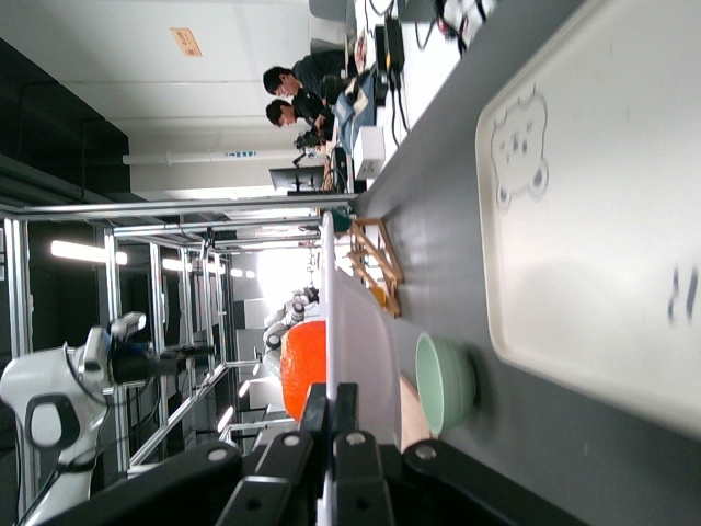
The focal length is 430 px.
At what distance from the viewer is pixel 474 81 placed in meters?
0.506

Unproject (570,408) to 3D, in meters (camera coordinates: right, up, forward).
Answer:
(0.179, -0.119, 0.347)

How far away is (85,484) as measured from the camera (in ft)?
2.307

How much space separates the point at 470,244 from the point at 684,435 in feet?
1.089

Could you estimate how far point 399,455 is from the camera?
117mm

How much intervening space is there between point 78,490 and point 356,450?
0.801 meters

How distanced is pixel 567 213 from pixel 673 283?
10.7 centimetres

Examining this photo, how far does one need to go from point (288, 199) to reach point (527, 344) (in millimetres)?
1193

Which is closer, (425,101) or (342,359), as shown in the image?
(342,359)

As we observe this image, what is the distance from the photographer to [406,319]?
94.7 centimetres

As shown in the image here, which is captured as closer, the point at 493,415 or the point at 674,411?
the point at 674,411

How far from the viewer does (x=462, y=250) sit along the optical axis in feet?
1.887

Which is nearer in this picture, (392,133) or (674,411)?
(674,411)

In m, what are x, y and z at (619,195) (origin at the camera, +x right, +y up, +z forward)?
(0.174, 0.045, 0.276)

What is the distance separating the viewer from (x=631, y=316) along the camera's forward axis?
27.0cm

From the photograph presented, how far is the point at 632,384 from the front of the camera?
10.74 inches

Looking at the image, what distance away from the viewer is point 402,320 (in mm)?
987

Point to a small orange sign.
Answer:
(187, 42)
